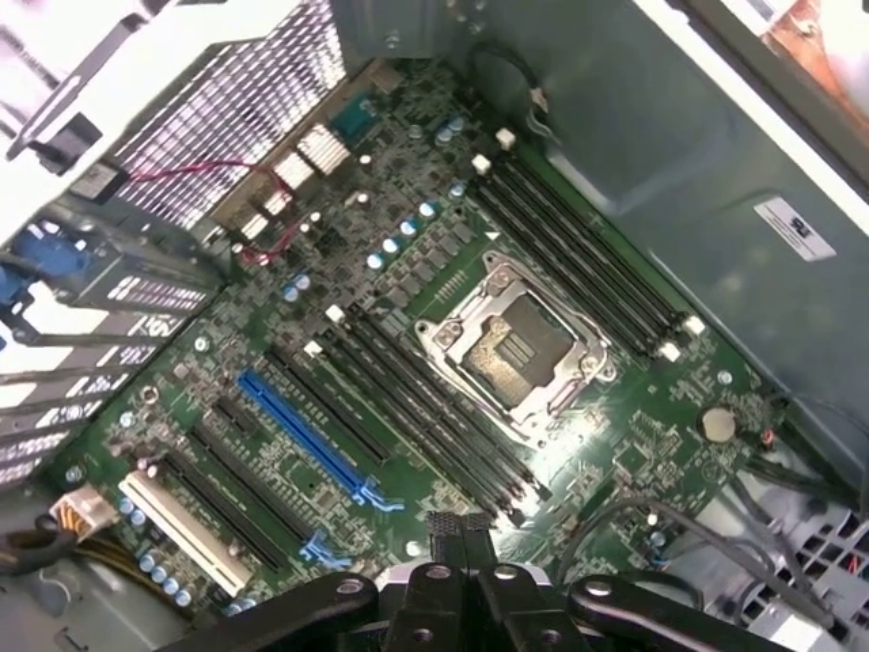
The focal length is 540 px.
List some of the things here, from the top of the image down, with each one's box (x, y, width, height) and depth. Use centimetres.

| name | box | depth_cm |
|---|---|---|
| black cable | [467, 41, 73, 49] | 25.6 |
| green computer motherboard | [50, 62, 716, 551] | 30.2 |
| black memory slot | [496, 159, 187, 168] | 30.8 |
| red wire | [130, 160, 171, 104] | 30.5 |
| black memory slot | [487, 170, 181, 174] | 31.2 |
| black memory slot | [468, 181, 180, 178] | 31.2 |
| black memory slot | [349, 306, 202, 194] | 30.2 |
| black memory slot | [323, 331, 188, 185] | 30.5 |
| black memory slot | [263, 346, 128, 120] | 29.6 |
| blue expansion slot | [238, 369, 165, 143] | 28.9 |
| black cable | [769, 391, 100, 131] | 27.8 |
| black expansion slot | [212, 397, 46, 39] | 29.2 |
| black memory slot | [187, 422, 128, 124] | 29.5 |
| black memory slot | [160, 451, 128, 121] | 29.0 |
| black cable | [743, 456, 116, 56] | 32.7 |
| white PCI slot | [118, 470, 135, 126] | 28.6 |
| black cable | [731, 477, 88, 126] | 32.8 |
| black cable | [618, 569, 87, 42] | 30.2 |

